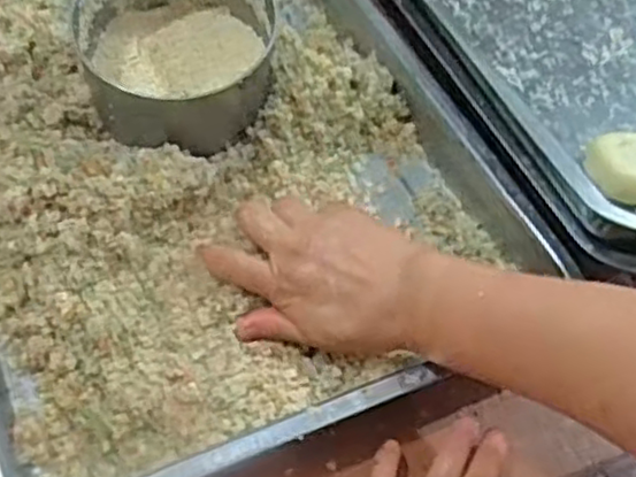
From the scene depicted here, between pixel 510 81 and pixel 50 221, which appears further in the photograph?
pixel 510 81

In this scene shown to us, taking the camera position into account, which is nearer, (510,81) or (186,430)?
(186,430)

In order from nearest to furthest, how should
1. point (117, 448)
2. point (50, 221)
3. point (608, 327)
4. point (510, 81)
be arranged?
1. point (608, 327)
2. point (117, 448)
3. point (50, 221)
4. point (510, 81)

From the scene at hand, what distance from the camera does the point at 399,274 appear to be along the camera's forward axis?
0.461 metres

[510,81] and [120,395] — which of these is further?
[510,81]

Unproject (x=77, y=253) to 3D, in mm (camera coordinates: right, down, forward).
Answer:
(-158, 10, 492)

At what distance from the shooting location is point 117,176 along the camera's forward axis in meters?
0.506

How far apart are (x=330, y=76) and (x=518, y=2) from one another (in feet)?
0.678

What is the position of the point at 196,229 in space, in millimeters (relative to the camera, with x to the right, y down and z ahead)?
(-87, -6, 541)

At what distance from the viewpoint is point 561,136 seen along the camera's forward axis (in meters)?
0.606

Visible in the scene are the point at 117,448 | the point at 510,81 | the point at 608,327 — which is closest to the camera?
the point at 608,327

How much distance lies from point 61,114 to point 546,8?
421 mm

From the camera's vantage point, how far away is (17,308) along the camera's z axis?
49.4cm

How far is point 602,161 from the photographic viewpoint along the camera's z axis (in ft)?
1.836

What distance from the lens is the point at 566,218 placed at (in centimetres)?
54.8

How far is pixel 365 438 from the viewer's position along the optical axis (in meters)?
0.485

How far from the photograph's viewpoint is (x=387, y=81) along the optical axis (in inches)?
24.61

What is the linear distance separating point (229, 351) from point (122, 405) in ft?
0.253

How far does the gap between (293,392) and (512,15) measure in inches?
15.61

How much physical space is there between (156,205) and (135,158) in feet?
0.114

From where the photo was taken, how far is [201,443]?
0.453 metres

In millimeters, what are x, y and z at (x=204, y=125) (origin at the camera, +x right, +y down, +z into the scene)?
(-80, -78, 535)

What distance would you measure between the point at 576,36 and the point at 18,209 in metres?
0.474
